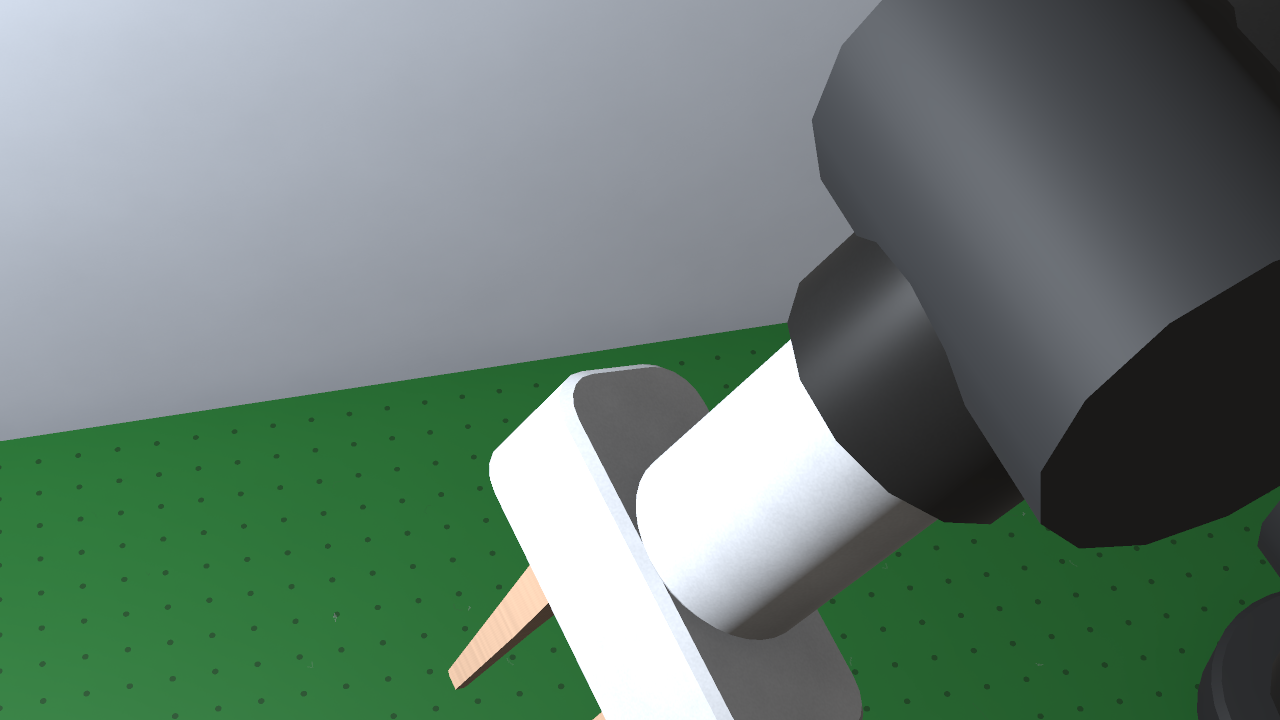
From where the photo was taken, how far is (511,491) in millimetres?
527

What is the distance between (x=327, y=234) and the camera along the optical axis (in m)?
0.953

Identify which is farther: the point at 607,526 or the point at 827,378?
the point at 607,526

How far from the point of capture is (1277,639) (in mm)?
928

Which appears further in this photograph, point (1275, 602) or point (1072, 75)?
point (1275, 602)

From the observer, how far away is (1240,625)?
0.932m

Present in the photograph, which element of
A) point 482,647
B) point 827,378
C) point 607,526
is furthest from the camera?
point 482,647

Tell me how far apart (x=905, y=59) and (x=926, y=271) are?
4.7 centimetres

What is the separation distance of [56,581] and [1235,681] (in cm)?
59.7

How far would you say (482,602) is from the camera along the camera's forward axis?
3.182ft

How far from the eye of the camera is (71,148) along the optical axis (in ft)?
2.860

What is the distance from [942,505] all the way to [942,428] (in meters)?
0.025

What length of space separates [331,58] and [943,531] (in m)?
0.407

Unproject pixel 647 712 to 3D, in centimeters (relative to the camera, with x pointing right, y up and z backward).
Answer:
(0.2, -9.3, -49.7)

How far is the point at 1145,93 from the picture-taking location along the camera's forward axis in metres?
0.379

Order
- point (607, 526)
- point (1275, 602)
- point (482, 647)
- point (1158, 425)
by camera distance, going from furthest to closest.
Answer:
1. point (1275, 602)
2. point (482, 647)
3. point (607, 526)
4. point (1158, 425)

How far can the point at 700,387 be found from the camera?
106.0cm

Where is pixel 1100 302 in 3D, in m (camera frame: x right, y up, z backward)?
(0.090, 0.011, -0.365)

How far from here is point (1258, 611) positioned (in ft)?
3.076

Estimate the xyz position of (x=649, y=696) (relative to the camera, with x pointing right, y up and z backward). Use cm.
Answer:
(0.3, -8.9, -49.6)

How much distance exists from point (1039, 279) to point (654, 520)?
149mm
